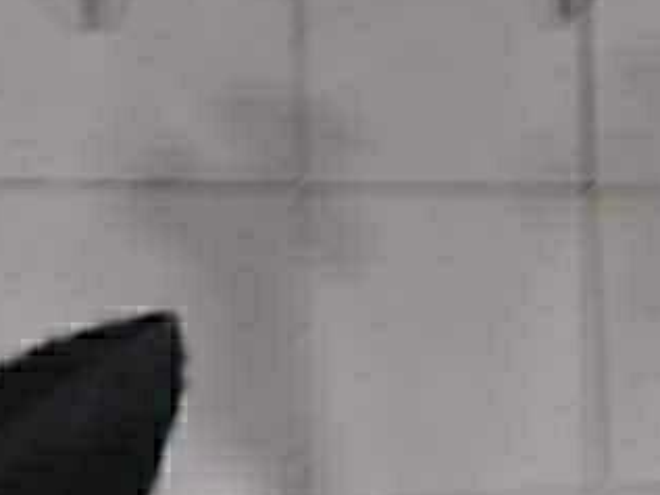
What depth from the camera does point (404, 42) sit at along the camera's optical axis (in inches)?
50.75

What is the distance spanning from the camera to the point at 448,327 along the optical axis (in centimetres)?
125.2

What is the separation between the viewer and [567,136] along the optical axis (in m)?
1.305

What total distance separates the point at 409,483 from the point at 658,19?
1.693ft

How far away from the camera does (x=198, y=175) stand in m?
1.231

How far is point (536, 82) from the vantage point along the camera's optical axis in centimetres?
130.8

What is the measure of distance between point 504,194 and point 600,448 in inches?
9.94

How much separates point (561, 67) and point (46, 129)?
1.565ft

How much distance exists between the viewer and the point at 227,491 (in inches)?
46.80

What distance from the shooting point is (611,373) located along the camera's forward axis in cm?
127.5

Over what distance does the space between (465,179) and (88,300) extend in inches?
14.00

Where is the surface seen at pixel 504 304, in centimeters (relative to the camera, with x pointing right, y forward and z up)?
(16.1, 126.6, -5.3)

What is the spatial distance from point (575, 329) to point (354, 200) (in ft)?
0.782

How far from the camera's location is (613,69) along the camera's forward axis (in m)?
1.325

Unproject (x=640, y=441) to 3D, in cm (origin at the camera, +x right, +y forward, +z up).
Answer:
(28.9, 127.0, -18.2)

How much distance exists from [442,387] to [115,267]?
12.03 inches

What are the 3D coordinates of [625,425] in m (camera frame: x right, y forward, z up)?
(0.275, 1.270, -0.166)

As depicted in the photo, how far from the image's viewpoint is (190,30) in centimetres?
125.2
